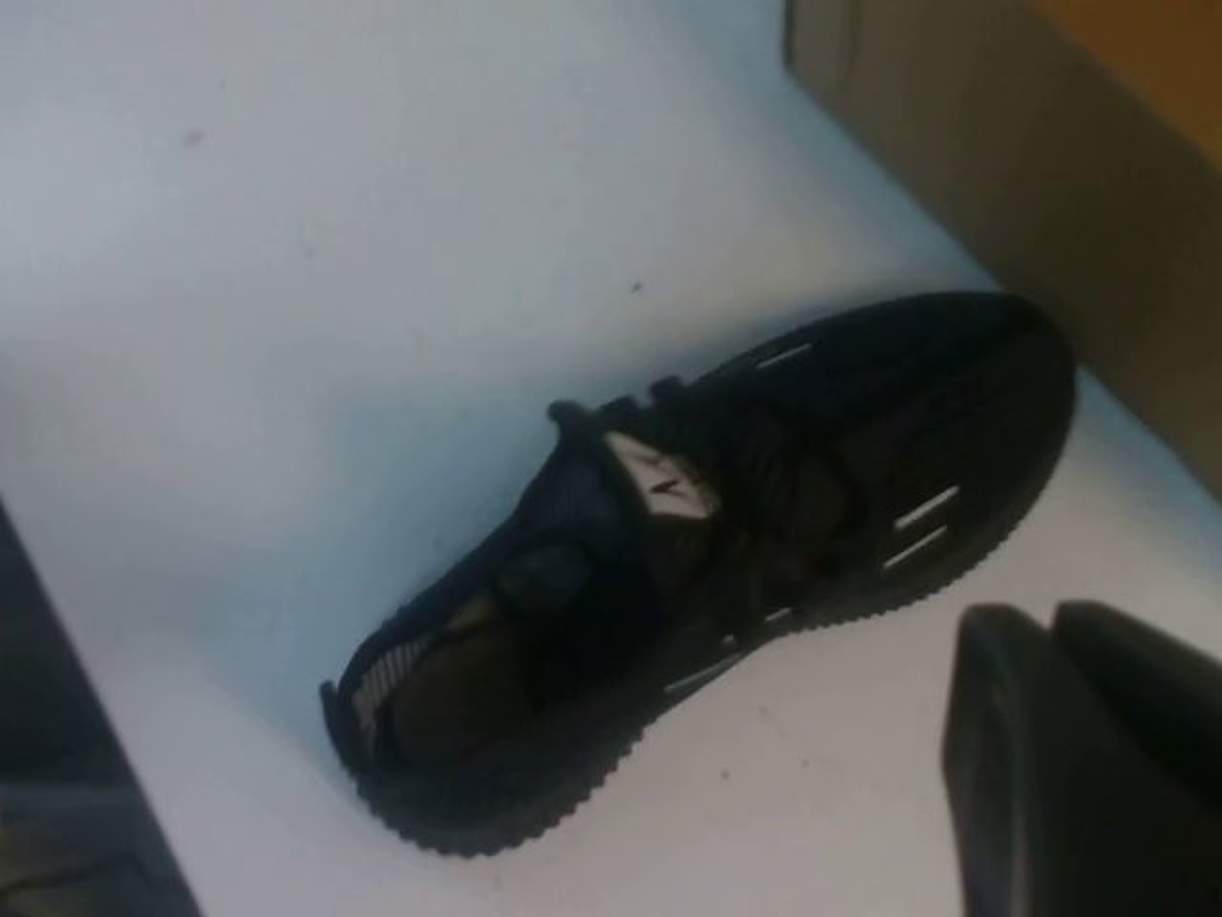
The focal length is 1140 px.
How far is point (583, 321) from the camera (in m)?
0.436
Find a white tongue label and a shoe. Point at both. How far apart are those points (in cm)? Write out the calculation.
White tongue label: pixel (673, 491), depth ~ 33.6 cm
Shoe: pixel (812, 486), depth ~ 34.7 cm
Offset across the image ~ 4.3 cm
Depth offset = 34.7 - 33.6 = 1.1 cm
Total distance = sqrt(offset across the image**2 + depth offset**2) = sqrt(4.3**2 + 1.1**2) = 4.4 cm
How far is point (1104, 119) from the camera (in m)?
0.312
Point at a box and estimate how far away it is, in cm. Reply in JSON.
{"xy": [1054, 125], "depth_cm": 33.2}
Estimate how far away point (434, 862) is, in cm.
36.2
